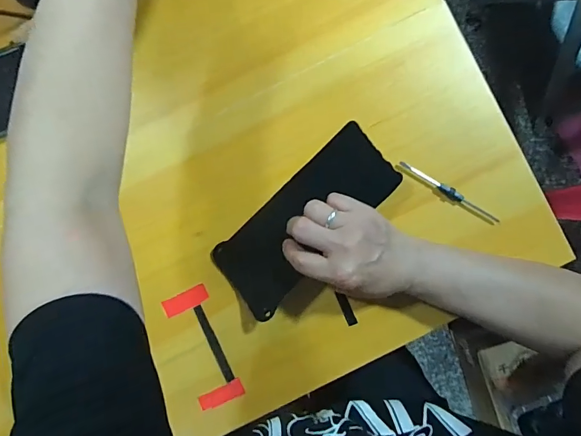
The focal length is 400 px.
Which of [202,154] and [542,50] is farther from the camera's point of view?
[542,50]

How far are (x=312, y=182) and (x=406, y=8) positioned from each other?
20.4 centimetres

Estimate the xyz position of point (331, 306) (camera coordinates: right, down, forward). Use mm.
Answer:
(42, 90, 410)

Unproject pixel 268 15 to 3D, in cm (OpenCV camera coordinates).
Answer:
(-2.3, -21.2, 42.3)

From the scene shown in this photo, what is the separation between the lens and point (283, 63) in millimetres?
420

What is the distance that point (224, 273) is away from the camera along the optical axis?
41.3cm

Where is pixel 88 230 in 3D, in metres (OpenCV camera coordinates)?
(-0.131, 0.008, 0.264)

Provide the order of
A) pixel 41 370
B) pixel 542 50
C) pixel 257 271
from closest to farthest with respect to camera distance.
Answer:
1. pixel 41 370
2. pixel 257 271
3. pixel 542 50

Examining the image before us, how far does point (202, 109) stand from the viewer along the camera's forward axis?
0.411 meters

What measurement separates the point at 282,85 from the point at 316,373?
297 mm

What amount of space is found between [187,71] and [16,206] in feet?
0.725

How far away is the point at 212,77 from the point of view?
415 mm

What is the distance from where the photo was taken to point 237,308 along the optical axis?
41.7cm

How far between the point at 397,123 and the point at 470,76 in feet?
0.285

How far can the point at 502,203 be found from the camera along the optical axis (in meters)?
0.407

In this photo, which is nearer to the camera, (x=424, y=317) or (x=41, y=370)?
(x=41, y=370)

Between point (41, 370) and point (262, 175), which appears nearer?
point (41, 370)

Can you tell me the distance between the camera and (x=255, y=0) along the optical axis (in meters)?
0.424

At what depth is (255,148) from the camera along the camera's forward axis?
0.413 metres

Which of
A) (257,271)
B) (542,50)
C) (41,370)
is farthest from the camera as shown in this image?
(542,50)

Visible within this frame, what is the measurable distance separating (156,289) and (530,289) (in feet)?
1.169

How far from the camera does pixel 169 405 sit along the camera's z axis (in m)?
0.404

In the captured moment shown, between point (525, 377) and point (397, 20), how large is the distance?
720mm
